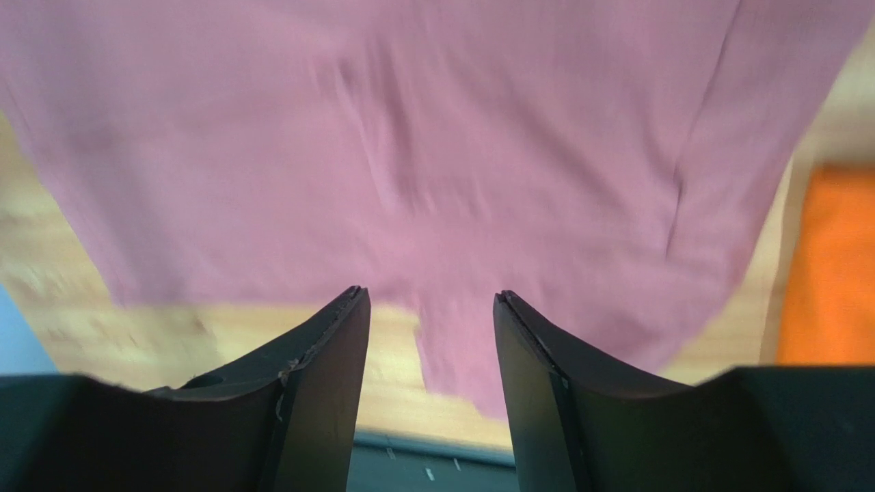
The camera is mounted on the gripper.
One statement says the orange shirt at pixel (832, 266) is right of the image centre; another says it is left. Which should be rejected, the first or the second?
the second
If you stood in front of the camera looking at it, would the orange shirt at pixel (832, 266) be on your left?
yes
